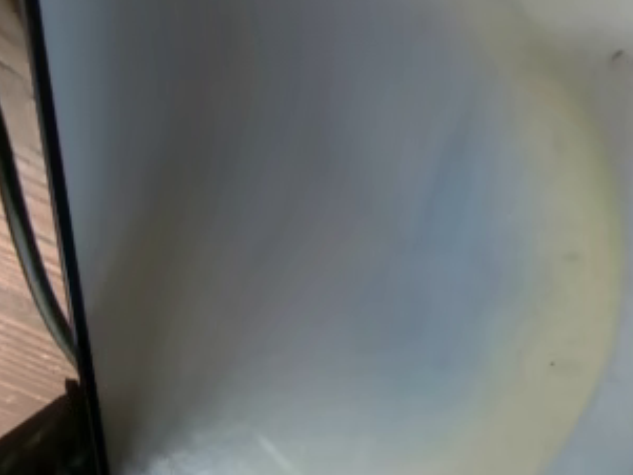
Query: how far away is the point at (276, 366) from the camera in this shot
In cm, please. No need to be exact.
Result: 9
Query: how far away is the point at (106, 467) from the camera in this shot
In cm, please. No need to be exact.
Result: 10
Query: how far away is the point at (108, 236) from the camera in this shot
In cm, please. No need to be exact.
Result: 8
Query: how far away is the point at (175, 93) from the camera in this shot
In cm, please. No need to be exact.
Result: 8
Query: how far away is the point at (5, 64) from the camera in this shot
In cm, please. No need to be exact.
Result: 16
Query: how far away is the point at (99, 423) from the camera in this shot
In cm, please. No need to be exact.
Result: 9
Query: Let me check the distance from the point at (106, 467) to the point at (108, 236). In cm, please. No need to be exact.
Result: 3
